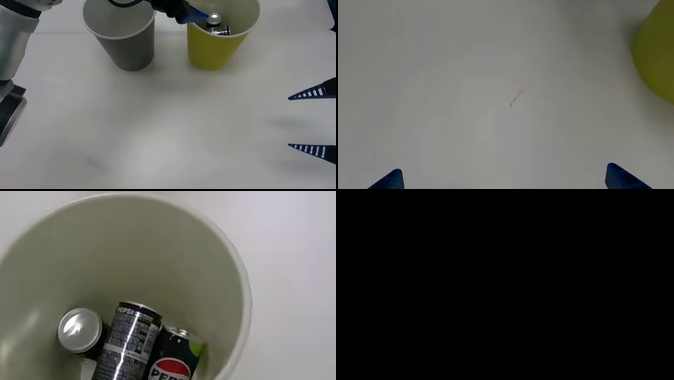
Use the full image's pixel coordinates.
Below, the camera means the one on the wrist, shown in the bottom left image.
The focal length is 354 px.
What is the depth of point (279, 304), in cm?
50.5
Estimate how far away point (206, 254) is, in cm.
30.5
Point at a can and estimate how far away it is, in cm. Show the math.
Position in the image: (83, 329)
Edge pixels: (75, 353), (89, 309)
Apparent span = sqrt((89 - 75)^2 + (353 - 309)^2) = 46 px
Actual span ≈ 5.1 cm
Depth = focal length * actual span / apparent span = 354 * 5.1 / 46 = 39.2 cm
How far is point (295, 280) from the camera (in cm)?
52.0
